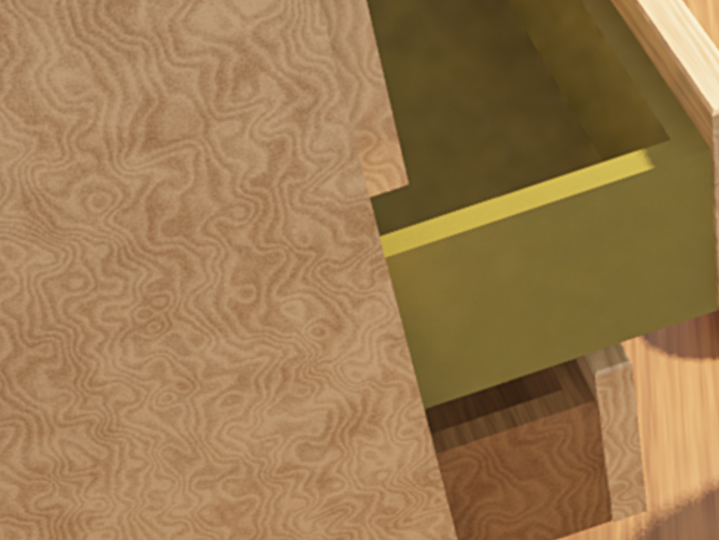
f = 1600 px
Comparing the spot at (603, 443) and the spot at (649, 406), the more distant object is the spot at (649, 406).
Between the spot at (59, 50) and the spot at (372, 340), the one closer to the camera is the spot at (59, 50).
Of the spot at (55, 262) and the spot at (600, 75), the one in front from the camera's view is the spot at (55, 262).
The camera sees the spot at (81, 342) at a depth of 406mm.
The direct distance between the spot at (59, 50) and the spot at (55, 262) works out to 62mm.
